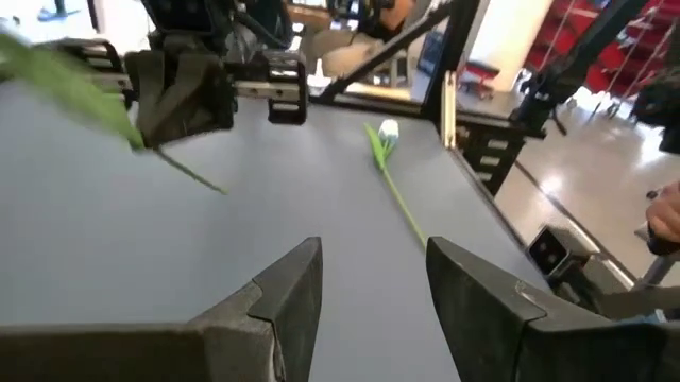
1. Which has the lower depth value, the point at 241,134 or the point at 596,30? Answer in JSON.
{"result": "point at 241,134"}
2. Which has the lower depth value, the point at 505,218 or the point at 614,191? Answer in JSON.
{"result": "point at 505,218"}
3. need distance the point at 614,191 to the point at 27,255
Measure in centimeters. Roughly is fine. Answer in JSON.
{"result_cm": 362}
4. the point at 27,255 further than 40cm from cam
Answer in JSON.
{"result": false}
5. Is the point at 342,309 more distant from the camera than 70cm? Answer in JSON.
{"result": false}
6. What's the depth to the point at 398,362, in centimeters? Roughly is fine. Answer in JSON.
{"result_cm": 28}
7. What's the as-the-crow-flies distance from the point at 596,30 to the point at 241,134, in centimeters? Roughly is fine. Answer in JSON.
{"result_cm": 68}
